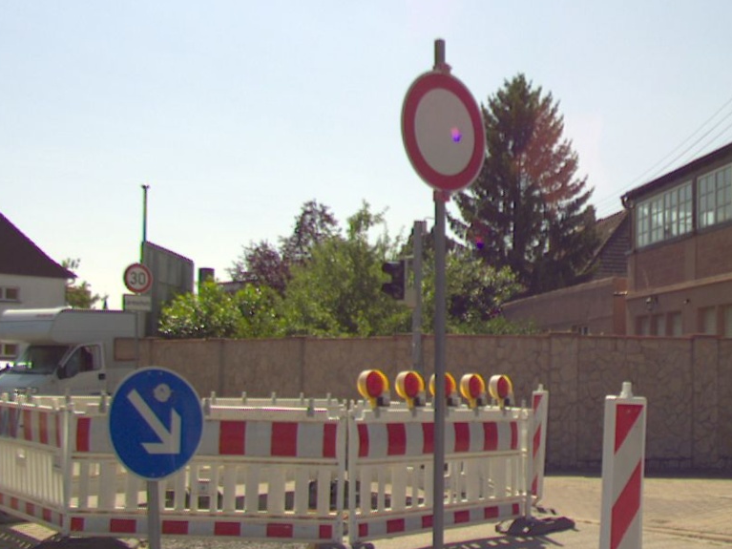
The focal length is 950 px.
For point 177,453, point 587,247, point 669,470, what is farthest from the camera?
point 587,247

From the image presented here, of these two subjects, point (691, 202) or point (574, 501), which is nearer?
point (574, 501)

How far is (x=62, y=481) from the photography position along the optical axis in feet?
24.3

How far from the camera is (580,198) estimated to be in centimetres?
4704

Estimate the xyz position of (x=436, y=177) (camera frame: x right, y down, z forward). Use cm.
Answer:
(37, -48, 486)

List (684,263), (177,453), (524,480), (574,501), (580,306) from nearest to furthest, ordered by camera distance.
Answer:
(177,453) → (524,480) → (574,501) → (684,263) → (580,306)

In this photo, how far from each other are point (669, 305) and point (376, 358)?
350 inches

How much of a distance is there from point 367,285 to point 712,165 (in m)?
8.69

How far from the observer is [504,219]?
46.2m

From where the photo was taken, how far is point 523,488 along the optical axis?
334 inches

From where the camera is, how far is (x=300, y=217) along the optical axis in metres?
36.0

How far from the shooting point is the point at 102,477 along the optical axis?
1005 cm

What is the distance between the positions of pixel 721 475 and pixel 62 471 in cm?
1017

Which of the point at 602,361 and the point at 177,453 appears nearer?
the point at 177,453

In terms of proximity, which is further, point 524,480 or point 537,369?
point 537,369

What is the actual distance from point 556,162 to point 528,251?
457 cm

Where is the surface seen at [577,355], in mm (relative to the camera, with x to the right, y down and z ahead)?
(3302, 1208, 14433)

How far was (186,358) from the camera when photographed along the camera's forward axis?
61.1ft

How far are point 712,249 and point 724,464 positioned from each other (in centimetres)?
576

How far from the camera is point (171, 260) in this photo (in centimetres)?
2312

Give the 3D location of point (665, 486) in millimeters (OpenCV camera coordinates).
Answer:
(3966, 2717, 12048)

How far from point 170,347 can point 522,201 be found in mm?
30033

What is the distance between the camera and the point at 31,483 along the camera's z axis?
8019mm
